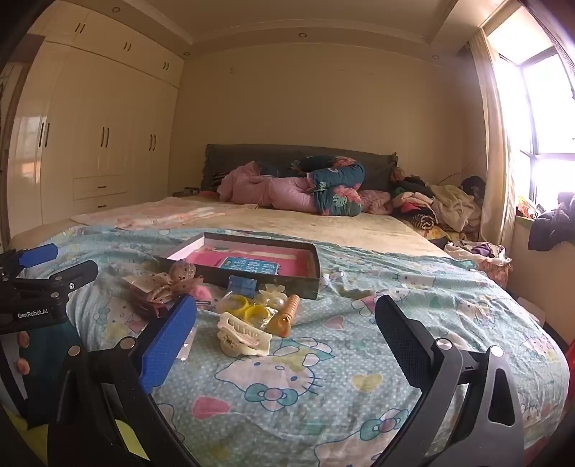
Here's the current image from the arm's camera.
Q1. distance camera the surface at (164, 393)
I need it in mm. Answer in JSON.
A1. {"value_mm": 157}

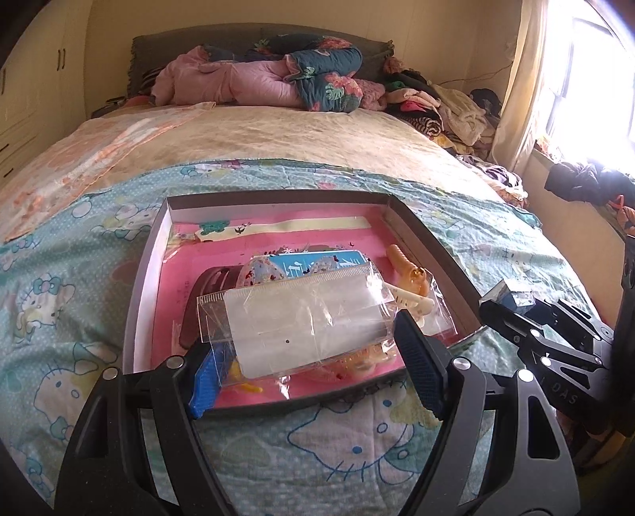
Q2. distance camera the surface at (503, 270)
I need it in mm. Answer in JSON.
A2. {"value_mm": 304}

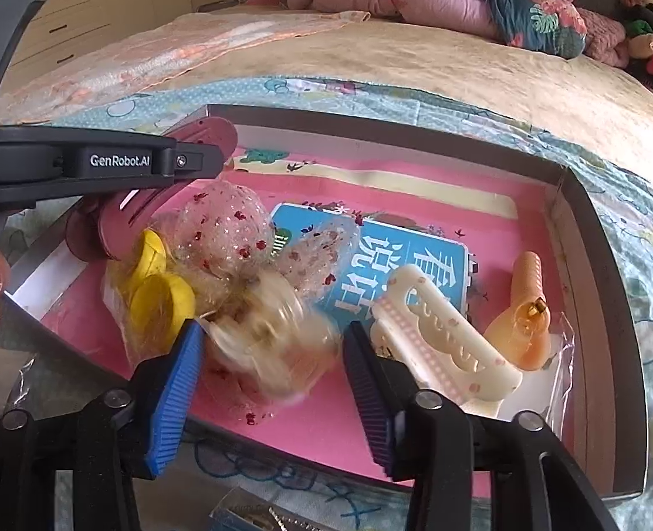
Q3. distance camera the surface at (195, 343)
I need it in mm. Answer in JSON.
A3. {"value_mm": 104}

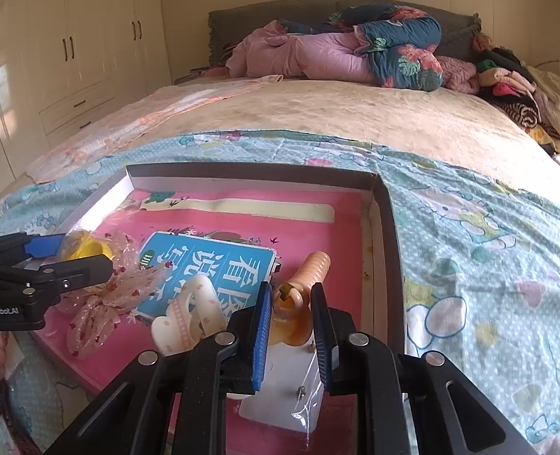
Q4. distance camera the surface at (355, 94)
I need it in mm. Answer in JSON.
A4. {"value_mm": 676}

